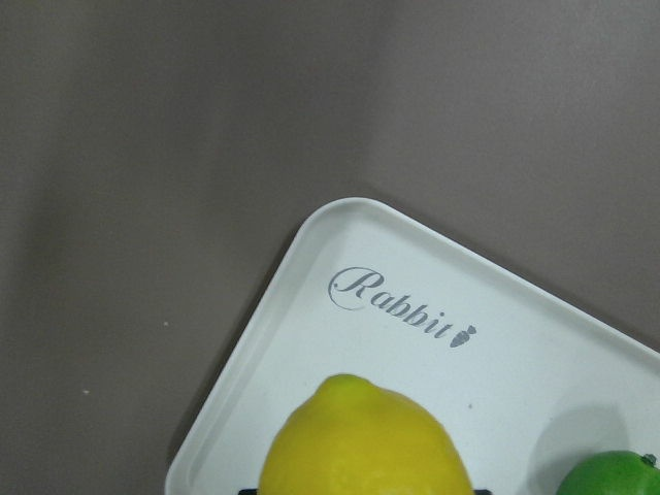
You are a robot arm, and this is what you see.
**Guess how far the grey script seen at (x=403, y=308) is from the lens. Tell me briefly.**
It's about 275 mm away.

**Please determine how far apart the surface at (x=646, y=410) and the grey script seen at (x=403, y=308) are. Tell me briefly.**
My estimate is 158 mm.

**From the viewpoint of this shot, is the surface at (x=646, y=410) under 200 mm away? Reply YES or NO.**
NO

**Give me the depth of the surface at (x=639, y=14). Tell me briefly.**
Around 257 mm.

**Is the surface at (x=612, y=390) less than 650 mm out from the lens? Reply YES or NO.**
YES

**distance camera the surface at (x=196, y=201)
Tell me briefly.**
269 mm.

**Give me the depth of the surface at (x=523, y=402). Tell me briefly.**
282 mm from the camera.

